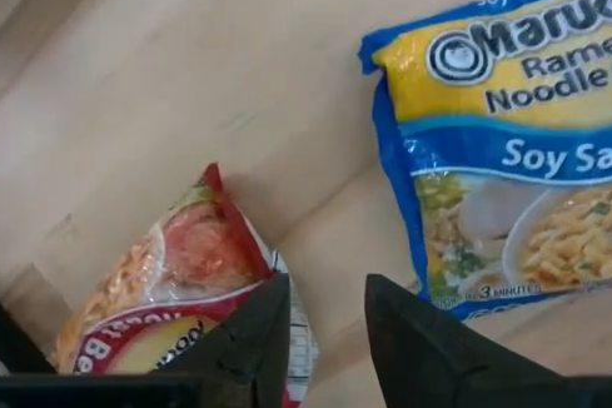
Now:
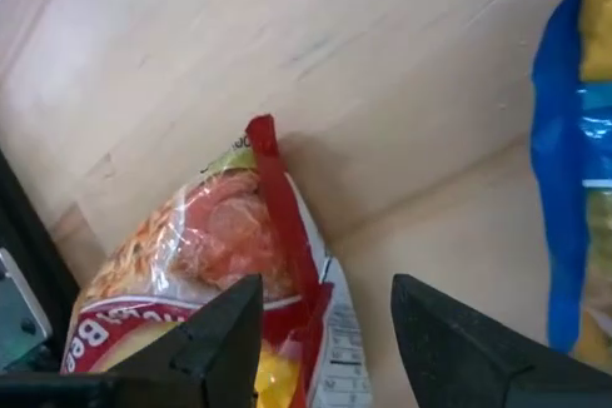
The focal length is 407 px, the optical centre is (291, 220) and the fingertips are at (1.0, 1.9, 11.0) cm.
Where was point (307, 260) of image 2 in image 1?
[260, 258]
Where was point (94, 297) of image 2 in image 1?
[93, 320]
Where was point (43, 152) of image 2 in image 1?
out of view
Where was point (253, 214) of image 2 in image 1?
[216, 231]
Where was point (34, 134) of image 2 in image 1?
out of view
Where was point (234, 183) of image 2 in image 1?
[198, 212]
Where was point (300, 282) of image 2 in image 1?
[258, 272]
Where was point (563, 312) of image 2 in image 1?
[418, 251]
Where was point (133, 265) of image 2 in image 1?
[124, 288]
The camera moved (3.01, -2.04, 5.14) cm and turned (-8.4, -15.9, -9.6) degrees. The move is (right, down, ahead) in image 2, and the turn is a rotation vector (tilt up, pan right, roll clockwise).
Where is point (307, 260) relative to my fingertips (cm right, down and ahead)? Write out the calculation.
Match in image 1: (260, 258)
Lens distortion: small
Without the rotation = (260, 258) rotated by (8.4, 15.9, 9.6) degrees = (373, 202)
Parallax in x = 373 - 307 = 66 px
Pixels from centre = 373 - 291 = 82 px
Depth = (focal length × move right - pixels from centre × move ahead) / parallax = (407 × 3.01 - 82 × 5.14) / 66 = (1225.07 - 421.48) / 66 = 803.59 / 66 = 12.2 cm
Right of the camera = (x - centre x) × depth / focal length = (307 - 291) × 12.2 / 407 = 0.5 cm
Down from the camera = (y - centre y) × depth / focal length = (260 - 220) × 12.2 / 407 = 1.2 cm
From the fingertips = (right, down, depth) - fingertips = (0.5, 1.2, 12.2) - (1.0, 1.9, 11.0) = (-0.5, -0.7, 1.2) cm
Would the fingertips close on that exact spot? no
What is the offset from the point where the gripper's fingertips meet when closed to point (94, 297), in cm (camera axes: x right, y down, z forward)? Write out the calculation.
Match in image 1: (93, 320)
Lens distortion: small
Without the rotation = (93, 320) rotated by (8.4, 15.9, 9.6) degrees = (214, 231)
Parallax in x = 214 - 94 = 120 px
Pixels from centre = 214 - 291 = -77 px
Depth = (focal length × move right - pixels from centre × move ahead) / parallax = (407 × 3.01 - (-77) × 5.14) / 120 = (1225.07 - (-395.78)) / 120 = 1620.85 / 120 = 13.5 cm
Right of the camera = (x - centre x) × depth / focal length = (94 - 291) × 13.5 / 407 = -6.5 cm
Down from the camera = (y - centre y) × depth / focal length = (297 - 220) × 13.5 / 407 = 2.6 cm
From the fingertips = (right, down, depth) - fingertips = (-6.5, 2.6, 13.5) - (1.0, 1.9, 11.0) = (-7.5, 0.7, 2.5) cm
Would the fingertips close on that exact spot? no
